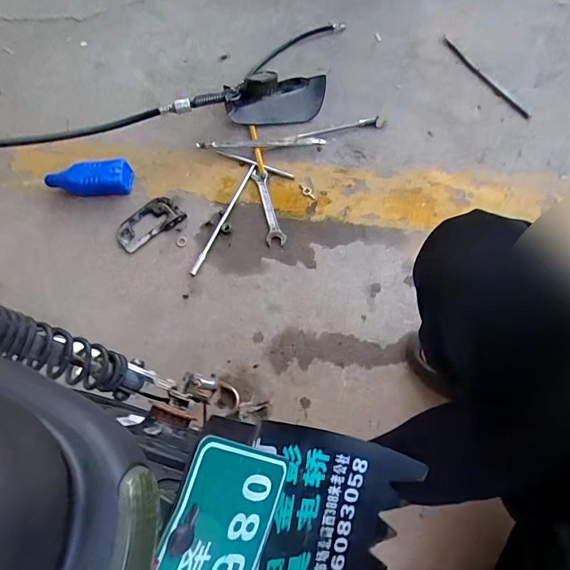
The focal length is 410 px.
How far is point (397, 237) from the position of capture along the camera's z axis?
0.831m

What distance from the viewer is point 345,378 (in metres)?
0.735

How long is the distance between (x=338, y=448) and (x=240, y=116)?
75.6cm

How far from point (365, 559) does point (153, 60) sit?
1108 millimetres

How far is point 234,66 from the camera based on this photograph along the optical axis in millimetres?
995

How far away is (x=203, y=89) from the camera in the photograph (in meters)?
0.975

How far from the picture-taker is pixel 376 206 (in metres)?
0.857

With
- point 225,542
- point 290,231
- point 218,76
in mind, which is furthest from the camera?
point 218,76

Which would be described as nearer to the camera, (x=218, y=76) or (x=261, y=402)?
(x=261, y=402)

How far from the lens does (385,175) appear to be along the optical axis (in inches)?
34.85

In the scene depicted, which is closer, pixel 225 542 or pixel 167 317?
pixel 225 542

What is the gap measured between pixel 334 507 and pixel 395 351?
1.188 feet

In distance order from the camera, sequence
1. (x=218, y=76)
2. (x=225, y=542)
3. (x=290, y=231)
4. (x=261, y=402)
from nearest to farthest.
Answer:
1. (x=225, y=542)
2. (x=261, y=402)
3. (x=290, y=231)
4. (x=218, y=76)

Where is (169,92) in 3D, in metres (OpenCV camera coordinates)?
(-0.281, -0.468, 0.988)

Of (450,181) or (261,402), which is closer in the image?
(261,402)

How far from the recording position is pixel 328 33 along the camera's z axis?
1.048m

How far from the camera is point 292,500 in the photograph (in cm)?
40.9

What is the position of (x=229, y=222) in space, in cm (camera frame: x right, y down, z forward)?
(-11.7, -13.2, 85.3)

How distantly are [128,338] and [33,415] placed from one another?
65.1 cm

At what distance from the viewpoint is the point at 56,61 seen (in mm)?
1015

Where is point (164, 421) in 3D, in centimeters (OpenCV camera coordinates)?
(-14.9, 16.8, 49.9)

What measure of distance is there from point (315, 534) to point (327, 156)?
733 mm

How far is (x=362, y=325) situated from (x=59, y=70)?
0.969m
